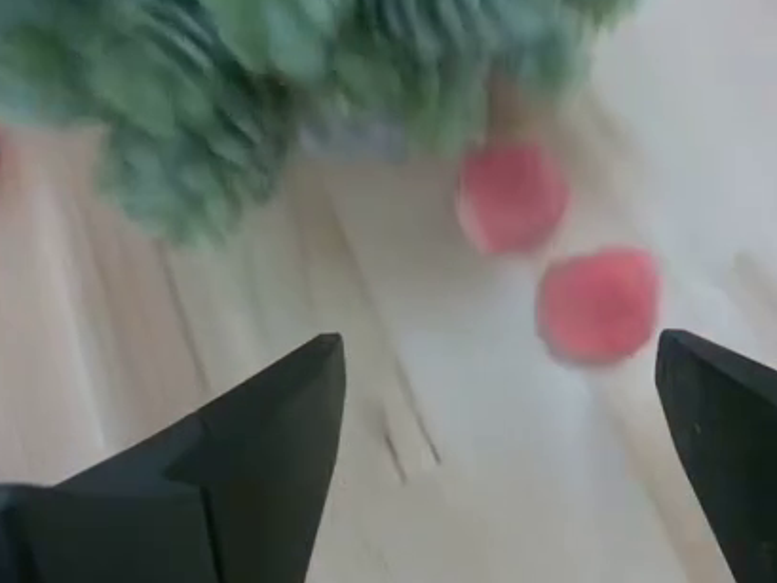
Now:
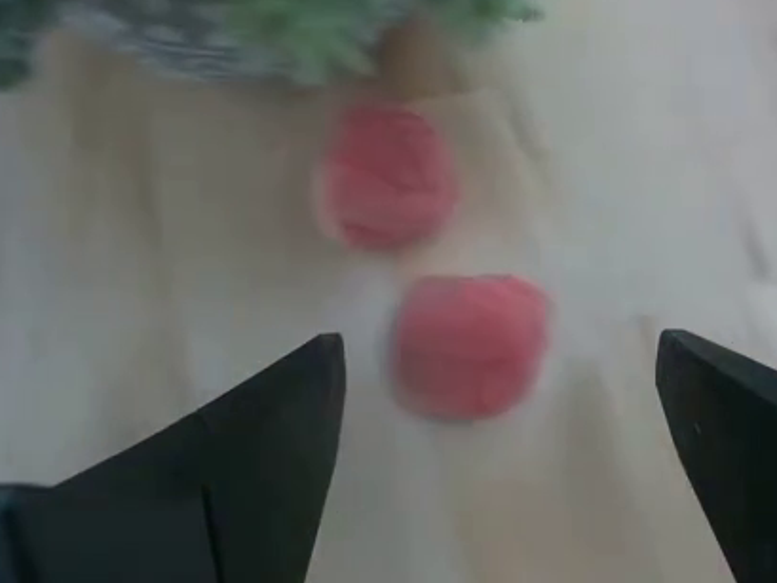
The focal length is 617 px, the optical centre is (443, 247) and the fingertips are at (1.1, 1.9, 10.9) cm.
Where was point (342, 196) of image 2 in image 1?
[483, 217]
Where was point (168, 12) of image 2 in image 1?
[344, 126]
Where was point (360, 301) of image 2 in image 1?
[510, 288]
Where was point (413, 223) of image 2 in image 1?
[538, 224]
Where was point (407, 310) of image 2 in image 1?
[545, 288]
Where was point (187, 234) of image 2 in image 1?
[378, 267]
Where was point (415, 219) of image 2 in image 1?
[539, 221]
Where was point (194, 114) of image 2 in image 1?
[360, 181]
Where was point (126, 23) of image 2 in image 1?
[320, 140]
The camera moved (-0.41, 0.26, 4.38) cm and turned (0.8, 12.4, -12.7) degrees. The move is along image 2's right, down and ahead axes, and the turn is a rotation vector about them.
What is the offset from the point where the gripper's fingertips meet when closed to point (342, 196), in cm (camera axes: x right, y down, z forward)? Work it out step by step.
Same point in image 1: (483, 217)
Lens distortion: small
Without the rotation = (483, 217) rotated by (-0.8, -12.4, 12.7) degrees = (355, 220)
Parallax in y = 220 - 196 = 24 px
Pixels from centre = 220 - 247 = -27 px
Depth = (focal length * move down - pixels from centre * move ahead) / parallax = (617 * 0.26 - (-27) * 4.38) / 24 = (160.42 - (-118.26)) / 24 = 278.68 / 24 = 11.6 cm
Right of the camera = (x - centre x) * depth / focal length = (342 - 443) * 11.6 / 617 = -1.9 cm
Down from the camera = (y - centre y) * depth / focal length = (196 - 247) * 11.6 / 617 = -1.0 cm
From the fingertips = (right, down, depth) - fingertips = (-1.9, -1.0, 11.6) - (1.1, 1.9, 10.9) = (-3.0, -2.9, 0.7) cm
Would the fingertips close on that exact spot? no
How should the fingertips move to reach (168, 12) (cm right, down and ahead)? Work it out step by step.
Same point in image 1: (344, 126)
Lens distortion: small
Without the rotation = (344, 126) rotated by (-0.8, -12.4, 12.7) degrees = (232, 93)
Parallax in y = 93 - 12 = 81 px
Pixels from centre = 93 - 247 = -154 px
Depth = (focal length * move down - pixels from centre * move ahead) / parallax = (617 * 0.26 - (-154) * 4.38) / 81 = (160.42 - (-674.52)) / 81 = 834.94 / 81 = 10.3 cm
Right of the camera = (x - centre x) * depth / focal length = (168 - 443) * 10.3 / 617 = -4.6 cm
Down from the camera = (y - centre y) * depth / focal length = (12 - 247) * 10.3 / 617 = -3.9 cm
From the fingertips = (right, down, depth) - fingertips = (-4.6, -3.9, 10.3) - (1.1, 1.9, 10.9) = (-5.7, -5.8, -0.6) cm
Would the fingertips close on that exact spot? no
